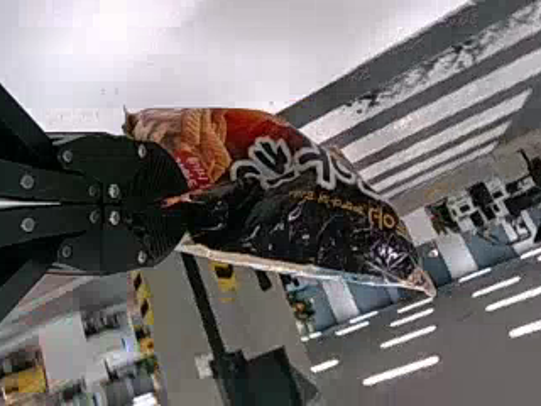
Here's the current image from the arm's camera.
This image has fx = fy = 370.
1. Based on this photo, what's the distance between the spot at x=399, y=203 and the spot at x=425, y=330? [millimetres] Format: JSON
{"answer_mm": 3070}
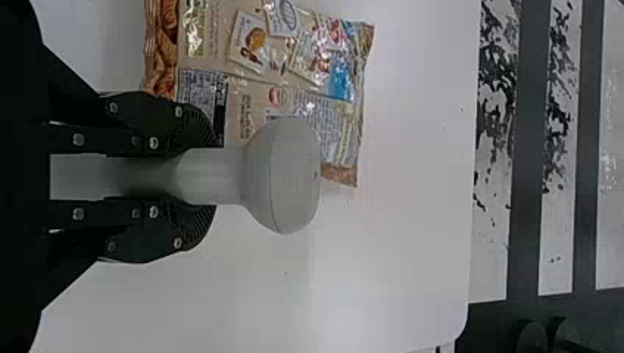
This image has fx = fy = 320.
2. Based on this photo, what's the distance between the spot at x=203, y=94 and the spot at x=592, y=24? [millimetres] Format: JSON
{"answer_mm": 3092}
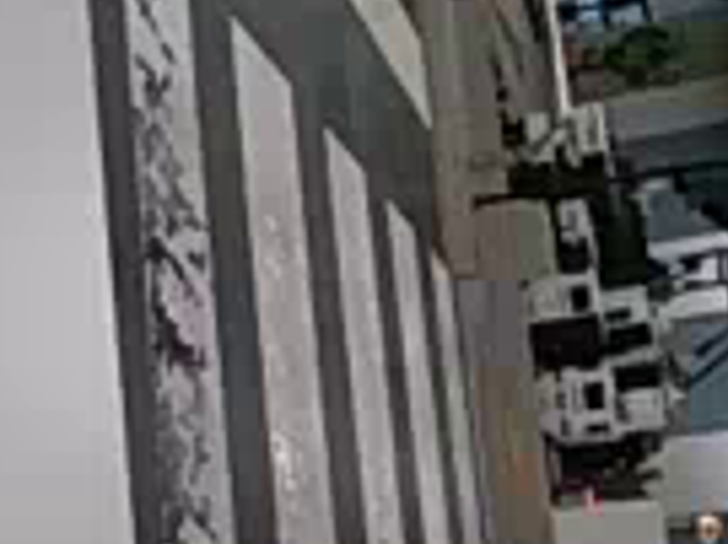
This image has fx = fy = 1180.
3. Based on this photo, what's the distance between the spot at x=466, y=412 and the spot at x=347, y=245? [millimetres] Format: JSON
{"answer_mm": 2212}
